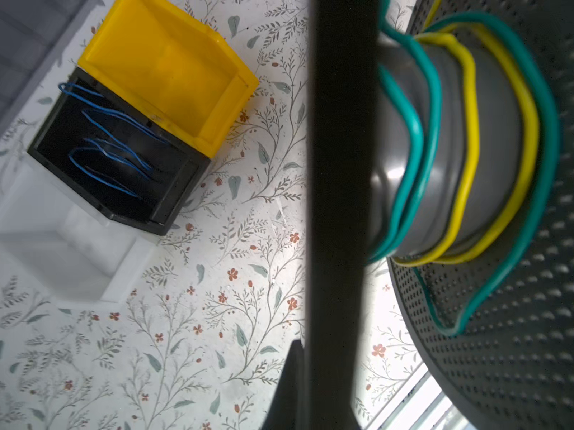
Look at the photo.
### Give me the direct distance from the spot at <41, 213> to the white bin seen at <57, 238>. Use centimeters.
4.3 cm

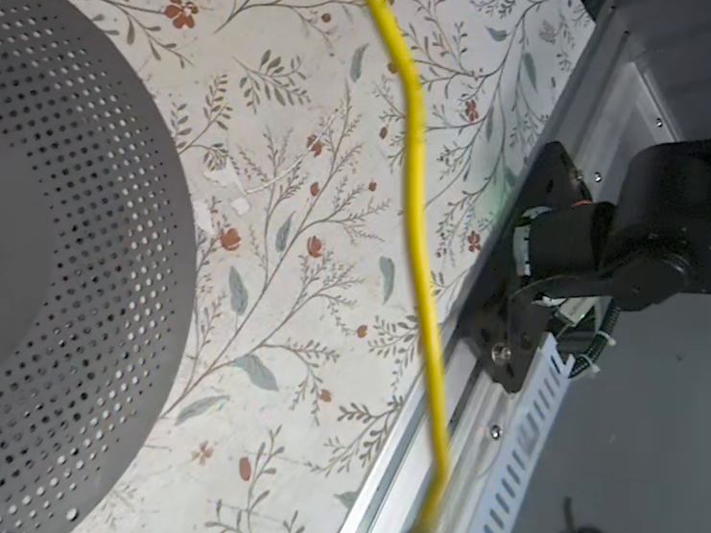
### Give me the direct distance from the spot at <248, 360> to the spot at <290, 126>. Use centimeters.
12.7 cm

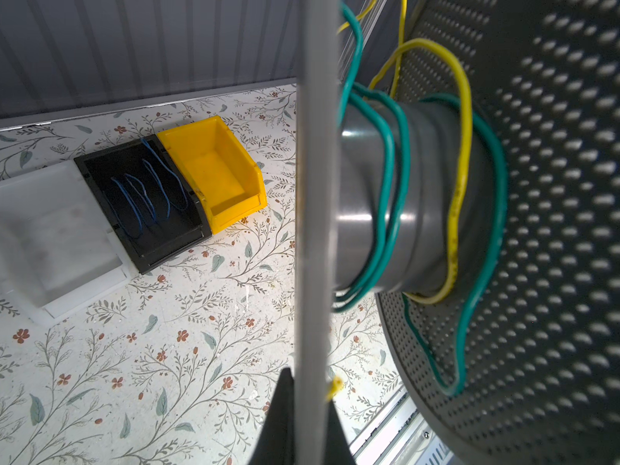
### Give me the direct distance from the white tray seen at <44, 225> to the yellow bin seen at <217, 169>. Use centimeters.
28.6 cm

